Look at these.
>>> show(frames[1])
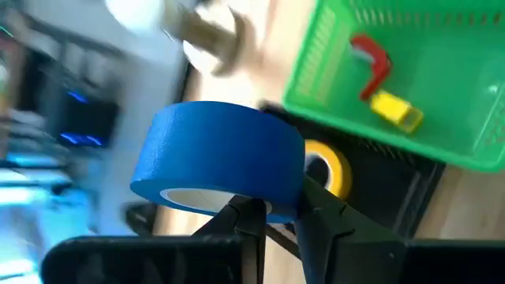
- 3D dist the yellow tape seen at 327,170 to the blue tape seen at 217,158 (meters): 0.18
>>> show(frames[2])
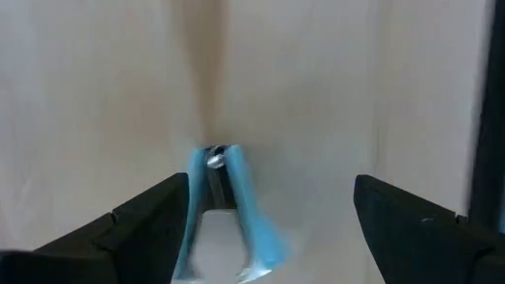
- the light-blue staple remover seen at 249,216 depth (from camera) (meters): 0.12
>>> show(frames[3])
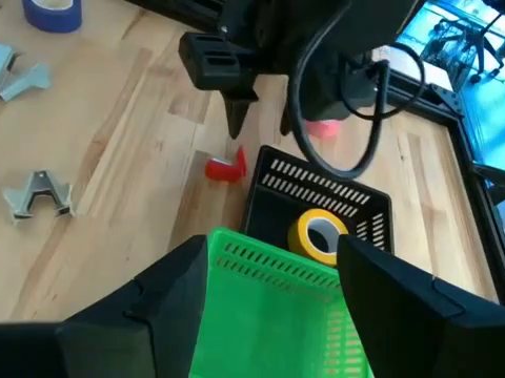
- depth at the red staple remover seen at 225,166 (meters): 0.37
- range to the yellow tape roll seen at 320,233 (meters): 0.37
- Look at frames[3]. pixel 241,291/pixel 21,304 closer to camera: pixel 21,304
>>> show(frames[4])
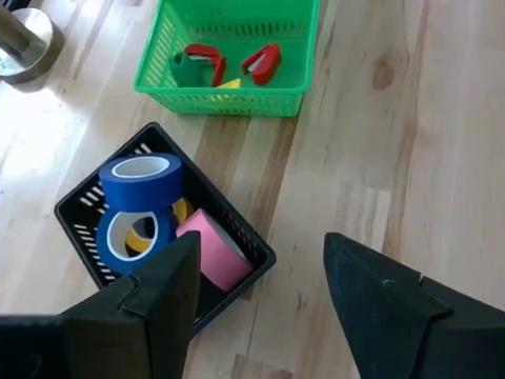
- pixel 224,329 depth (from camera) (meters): 0.27
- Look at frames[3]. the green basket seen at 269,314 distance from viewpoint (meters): 0.31
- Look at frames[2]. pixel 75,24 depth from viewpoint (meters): 0.11
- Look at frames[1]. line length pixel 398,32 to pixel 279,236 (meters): 0.21
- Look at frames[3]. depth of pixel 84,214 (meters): 0.30
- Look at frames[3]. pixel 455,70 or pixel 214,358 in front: pixel 214,358
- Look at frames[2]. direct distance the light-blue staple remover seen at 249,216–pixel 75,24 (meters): 0.10
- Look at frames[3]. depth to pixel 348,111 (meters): 0.26
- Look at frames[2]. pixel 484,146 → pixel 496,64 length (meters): 0.04
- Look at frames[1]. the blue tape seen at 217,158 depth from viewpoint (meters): 0.07
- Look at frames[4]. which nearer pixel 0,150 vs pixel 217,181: pixel 217,181
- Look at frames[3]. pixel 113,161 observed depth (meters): 0.34
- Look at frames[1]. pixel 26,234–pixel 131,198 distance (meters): 1.99
